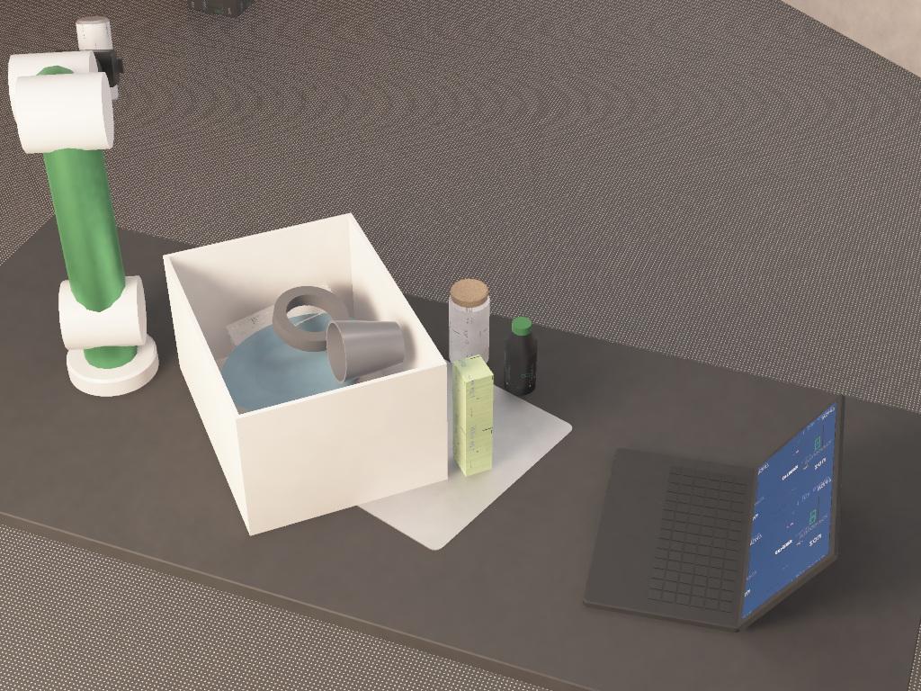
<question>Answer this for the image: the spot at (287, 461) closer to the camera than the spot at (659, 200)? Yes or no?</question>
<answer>yes</answer>
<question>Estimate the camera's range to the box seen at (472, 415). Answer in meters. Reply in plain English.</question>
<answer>Roughly 2.13 m.</answer>
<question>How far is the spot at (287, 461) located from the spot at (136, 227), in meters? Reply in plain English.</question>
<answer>About 2.08 m, straight-line.</answer>
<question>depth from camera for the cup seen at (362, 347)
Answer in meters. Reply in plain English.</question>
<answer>It's about 2.10 m away.</answer>
